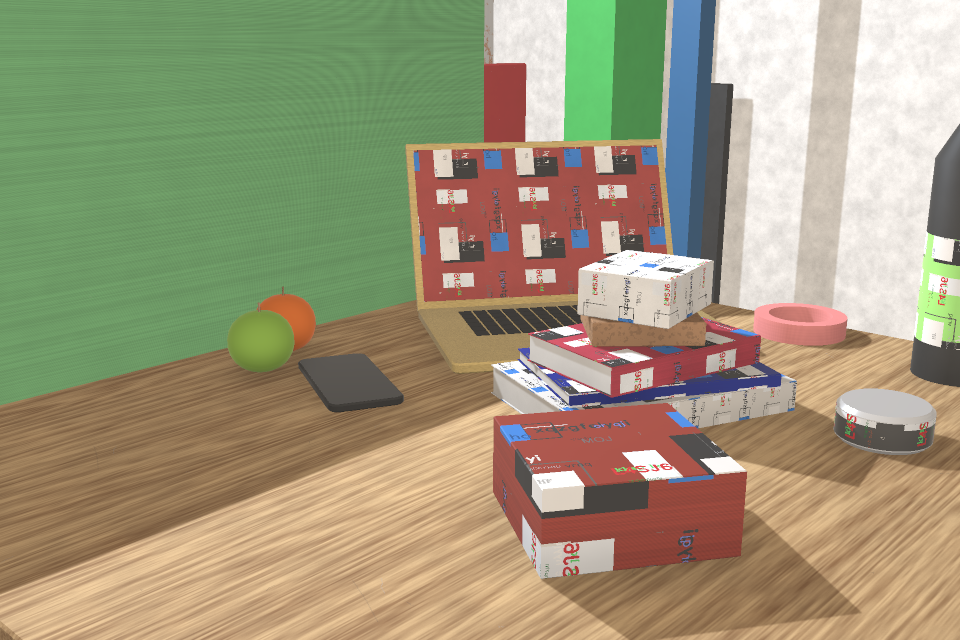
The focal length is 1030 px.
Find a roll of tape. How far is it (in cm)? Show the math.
Pixel: (800, 331)
Endpoints: (754, 320), (846, 327)
Span in pixels = √((846 - 754)² + (327 - 320)²) = 92 px
Real span ≈ 10.8 cm
Depth = focal length · real span / span in pixels = 1030 · 10.8 / 92 = 120.9 cm
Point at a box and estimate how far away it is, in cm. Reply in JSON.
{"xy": [645, 288], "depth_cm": 94.7}
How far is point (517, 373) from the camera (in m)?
1.023
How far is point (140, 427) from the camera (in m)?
0.963
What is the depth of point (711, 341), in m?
0.989
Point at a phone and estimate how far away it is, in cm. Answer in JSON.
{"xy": [349, 382], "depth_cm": 106.4}
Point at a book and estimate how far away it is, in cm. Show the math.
Pixel: (640, 361)
Endpoints: (534, 363), (759, 352)
Span in pixels = √((759 - 534)² + (363 - 352)²) = 225 px
Real span ≈ 22.1 cm
Depth = focal length · real span / span in pixels = 1030 · 22.1 / 225 = 101.2 cm
